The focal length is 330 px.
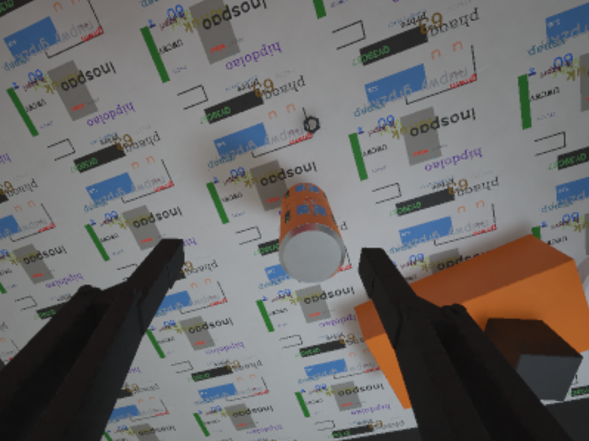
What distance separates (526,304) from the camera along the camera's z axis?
0.362 meters

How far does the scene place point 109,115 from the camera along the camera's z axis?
343mm

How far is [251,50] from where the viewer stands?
32.6cm

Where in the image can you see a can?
[309, 235]

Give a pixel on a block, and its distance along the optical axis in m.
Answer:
[536,354], 0.319 m

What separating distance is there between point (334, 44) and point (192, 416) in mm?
553

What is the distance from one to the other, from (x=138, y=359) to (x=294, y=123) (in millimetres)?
402

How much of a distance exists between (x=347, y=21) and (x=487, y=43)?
135 millimetres

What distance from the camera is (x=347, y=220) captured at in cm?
39.4

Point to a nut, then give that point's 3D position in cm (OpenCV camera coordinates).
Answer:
[313,130], at (1.9, -9.5, 34.7)

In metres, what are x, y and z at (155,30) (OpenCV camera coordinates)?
(-0.139, -0.191, 0.316)

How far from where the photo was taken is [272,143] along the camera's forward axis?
359 mm

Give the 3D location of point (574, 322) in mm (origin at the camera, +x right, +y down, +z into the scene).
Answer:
(289, 105, 371)

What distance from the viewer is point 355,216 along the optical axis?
1.285 feet

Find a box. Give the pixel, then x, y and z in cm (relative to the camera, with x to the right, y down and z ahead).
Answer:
[498,294], at (20.6, 7.5, 35.7)

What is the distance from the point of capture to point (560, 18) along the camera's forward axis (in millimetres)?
326

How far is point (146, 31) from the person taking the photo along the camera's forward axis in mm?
316
